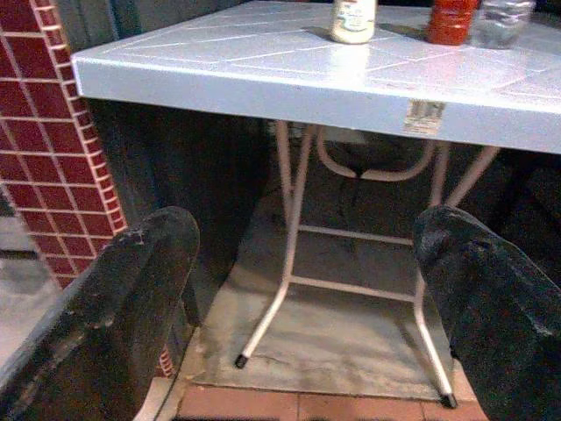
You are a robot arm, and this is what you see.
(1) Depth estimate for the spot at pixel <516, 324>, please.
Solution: 6.3 cm
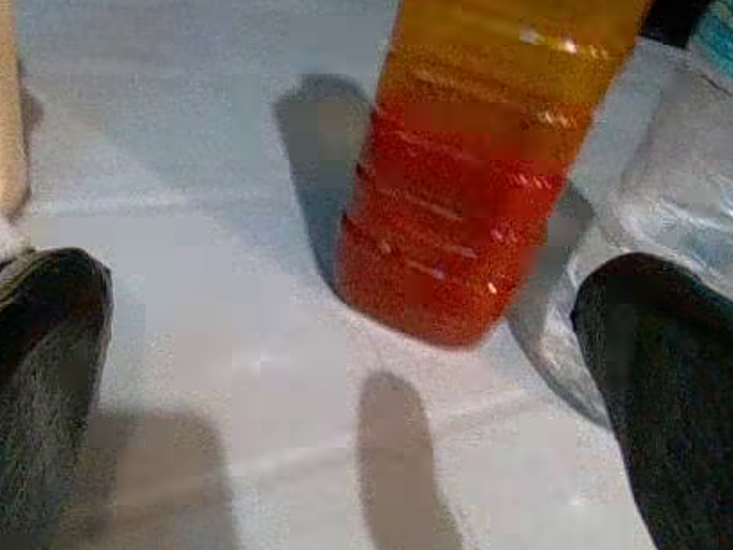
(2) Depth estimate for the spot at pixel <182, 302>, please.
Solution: 19.0 cm
